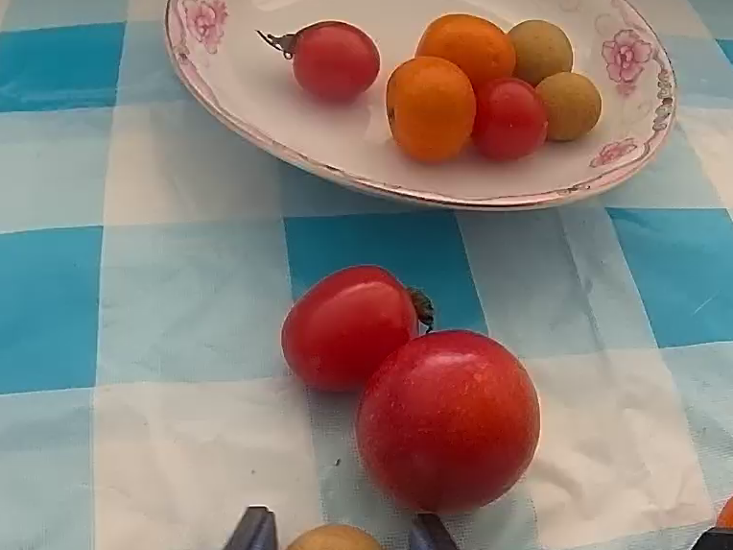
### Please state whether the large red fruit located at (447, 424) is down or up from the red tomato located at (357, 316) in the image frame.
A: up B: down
B

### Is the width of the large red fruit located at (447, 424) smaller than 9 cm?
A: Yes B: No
A

